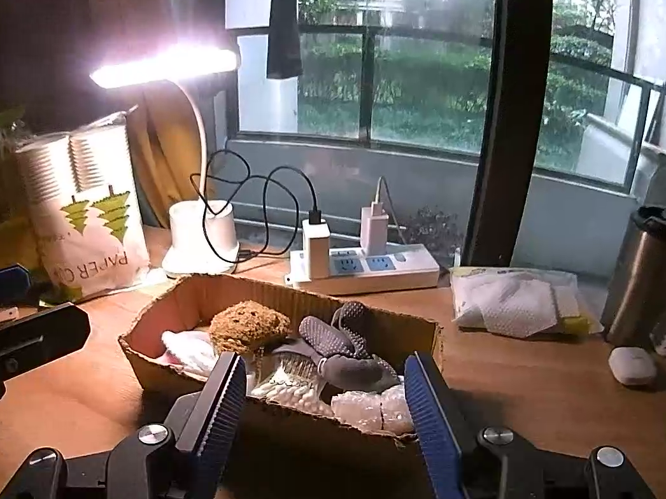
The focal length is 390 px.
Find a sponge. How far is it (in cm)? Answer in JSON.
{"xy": [249, 324], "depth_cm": 33.3}
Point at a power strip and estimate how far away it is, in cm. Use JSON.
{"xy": [369, 270], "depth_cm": 48.8}
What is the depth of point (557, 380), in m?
0.344
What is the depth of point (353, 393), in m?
0.270
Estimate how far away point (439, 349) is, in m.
0.317
